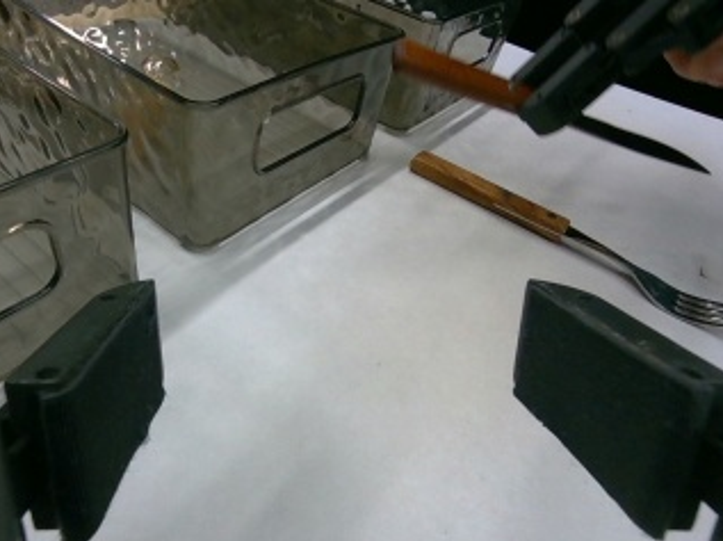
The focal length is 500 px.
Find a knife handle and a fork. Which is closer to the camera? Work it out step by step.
Knife handle: at (455, 76), depth ≈ 23.4 cm
Fork: at (555, 229), depth ≈ 27.6 cm
Depths: 23.4 < 27.6
Answer: knife handle
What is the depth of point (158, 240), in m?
0.239
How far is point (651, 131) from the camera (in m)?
0.417
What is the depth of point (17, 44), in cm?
24.8
